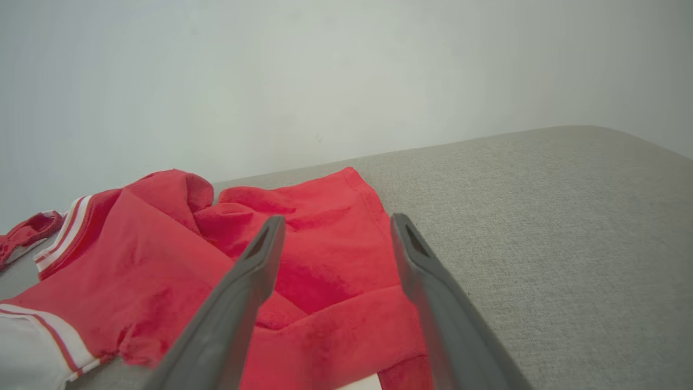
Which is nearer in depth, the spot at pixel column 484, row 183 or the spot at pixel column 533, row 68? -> spot at pixel column 484, row 183
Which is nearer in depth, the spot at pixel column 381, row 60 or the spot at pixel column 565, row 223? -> spot at pixel column 565, row 223
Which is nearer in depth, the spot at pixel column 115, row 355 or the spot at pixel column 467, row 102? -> spot at pixel column 115, row 355
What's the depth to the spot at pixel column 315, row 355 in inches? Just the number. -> 5.7
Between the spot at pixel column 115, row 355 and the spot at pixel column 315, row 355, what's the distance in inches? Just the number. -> 6.6
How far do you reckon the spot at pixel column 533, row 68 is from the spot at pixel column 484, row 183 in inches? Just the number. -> 15.5
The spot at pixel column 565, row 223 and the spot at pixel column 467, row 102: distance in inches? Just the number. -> 16.0
